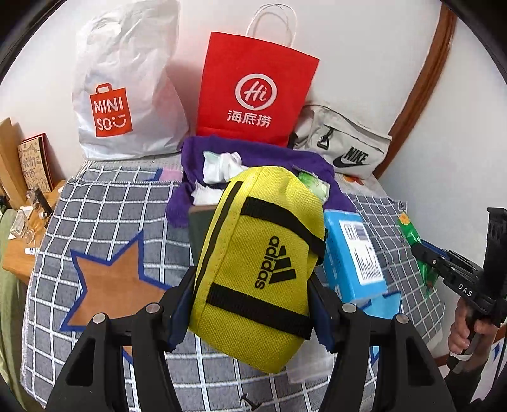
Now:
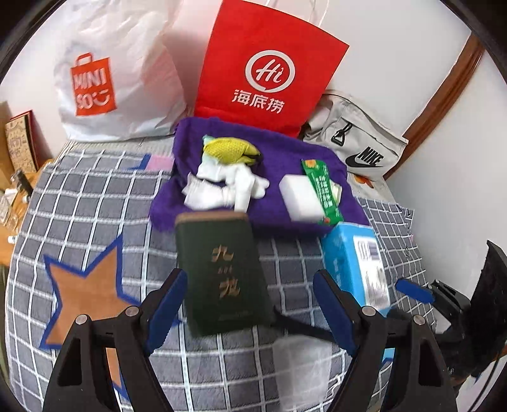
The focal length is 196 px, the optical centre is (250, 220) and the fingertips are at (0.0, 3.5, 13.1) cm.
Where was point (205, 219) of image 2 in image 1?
[213, 208]
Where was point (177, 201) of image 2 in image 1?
[188, 201]
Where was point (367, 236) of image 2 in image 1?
[353, 220]
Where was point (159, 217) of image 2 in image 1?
[174, 214]
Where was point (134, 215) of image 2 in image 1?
[152, 215]
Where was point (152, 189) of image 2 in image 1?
[166, 195]
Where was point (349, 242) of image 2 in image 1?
[335, 225]
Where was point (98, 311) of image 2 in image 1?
[122, 293]
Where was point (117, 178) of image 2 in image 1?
[135, 188]
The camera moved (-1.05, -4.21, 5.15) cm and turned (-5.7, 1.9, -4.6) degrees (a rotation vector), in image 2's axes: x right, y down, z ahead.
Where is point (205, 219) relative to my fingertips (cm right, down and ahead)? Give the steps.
Same point in image 1: (213, 208)
Lens distortion: small
Corrected for the turn = (213, 208) rotated by (5.7, -1.9, 4.6) degrees = (208, 185)
Disparity in y = 185 - 219 = -34 px
Pixels from centre = 185 - 220 = -35 px
Depth = (focal length * move down - pixels from centre * move ahead) / disparity = (196 * (-4.21) - (-35) * 5.15) / (-34) = (-825.16 - (-180.25)) / (-34) = -644.91 / (-34) = 19.0 cm
Right of the camera = (x - centre x) * depth / focal length = (205 - 250) * 19.0 / 196 = -4.4 cm
Down from the camera = (y - centre y) * depth / focal length = (219 - 220) * 19.0 / 196 = -0.1 cm
From the fingertips = (right, down, depth) - fingertips = (-4.4, -0.1, 19.0) - (0.0, 3.5, 13.1) = (-4.4, -3.6, 5.9) cm
Would closing now pinch that exact spot? no
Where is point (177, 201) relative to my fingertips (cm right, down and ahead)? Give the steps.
Same point in image 1: (188, 201)
Lens distortion: small
Corrected for the turn = (188, 201) rotated by (5.7, -1.9, 4.6) degrees = (182, 175)
Disparity in y = 175 - 201 = -26 px
Pixels from centre = 175 - 220 = -45 px
Depth = (focal length * move down - pixels from centre * move ahead) / disparity = (196 * (-4.21) - (-45) * 5.15) / (-26) = (-825.16 - (-231.75)) / (-26) = -593.41 / (-26) = 22.8 cm
Right of the camera: about -9.0 cm
Down from the camera: about -2.4 cm
From the fingertips = (right, down, depth) - fingertips = (-9.0, -2.4, 22.8) - (0.0, 3.5, 13.1) = (-9.0, -5.9, 9.7) cm
Would closing now pinch that exact spot? no
